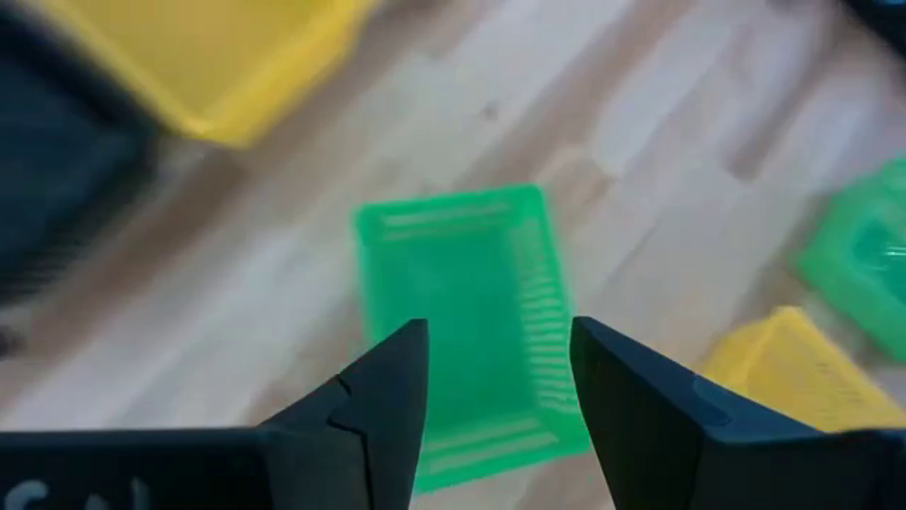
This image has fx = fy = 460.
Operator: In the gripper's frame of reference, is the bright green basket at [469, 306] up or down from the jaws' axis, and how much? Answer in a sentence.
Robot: The up/down offset of the bright green basket at [469, 306] from the tool axis, in the end effector's frame, is 8.0 centimetres down.
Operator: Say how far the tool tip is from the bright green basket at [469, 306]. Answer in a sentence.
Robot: Measured at the fingertips, my distance to the bright green basket at [469, 306] is 20.0 centimetres.
